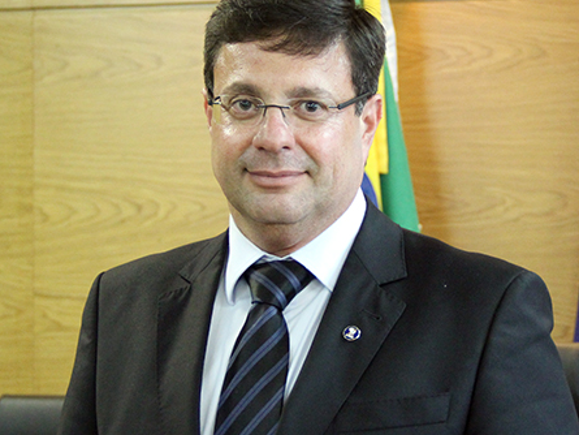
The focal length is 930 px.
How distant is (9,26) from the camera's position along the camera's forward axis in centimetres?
349

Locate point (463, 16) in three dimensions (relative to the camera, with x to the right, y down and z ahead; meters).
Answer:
(0.61, -0.71, 3.32)

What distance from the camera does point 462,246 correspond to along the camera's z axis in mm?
3327

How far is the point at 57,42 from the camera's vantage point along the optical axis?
3.47m

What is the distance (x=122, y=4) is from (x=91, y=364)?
83.9 inches

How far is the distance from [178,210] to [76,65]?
0.67m

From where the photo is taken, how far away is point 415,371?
136 cm

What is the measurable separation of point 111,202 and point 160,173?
0.22 metres

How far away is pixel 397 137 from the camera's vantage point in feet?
10.2

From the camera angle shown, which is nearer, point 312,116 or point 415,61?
point 312,116

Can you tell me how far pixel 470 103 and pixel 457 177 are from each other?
0.87ft

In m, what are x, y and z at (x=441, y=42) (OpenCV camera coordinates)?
(0.54, -0.62, 3.33)

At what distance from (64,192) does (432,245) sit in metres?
2.24

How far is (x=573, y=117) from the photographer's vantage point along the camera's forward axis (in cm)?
326

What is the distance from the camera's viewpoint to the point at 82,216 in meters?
3.48

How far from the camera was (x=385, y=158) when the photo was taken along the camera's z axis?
308 centimetres

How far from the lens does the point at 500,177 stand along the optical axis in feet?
10.9

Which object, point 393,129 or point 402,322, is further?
point 393,129

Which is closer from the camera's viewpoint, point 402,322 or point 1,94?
point 402,322

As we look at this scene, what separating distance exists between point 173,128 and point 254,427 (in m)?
2.17

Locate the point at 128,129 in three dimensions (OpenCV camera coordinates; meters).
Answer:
(-0.60, -0.33, 3.45)
